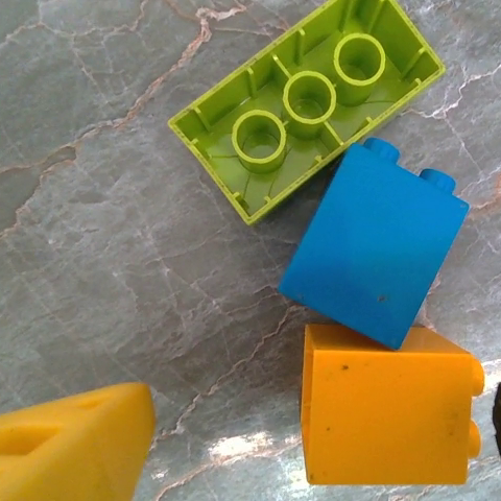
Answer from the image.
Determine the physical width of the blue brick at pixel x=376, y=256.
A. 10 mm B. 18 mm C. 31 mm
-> C
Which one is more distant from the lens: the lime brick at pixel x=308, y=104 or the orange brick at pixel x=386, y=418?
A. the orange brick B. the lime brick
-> B
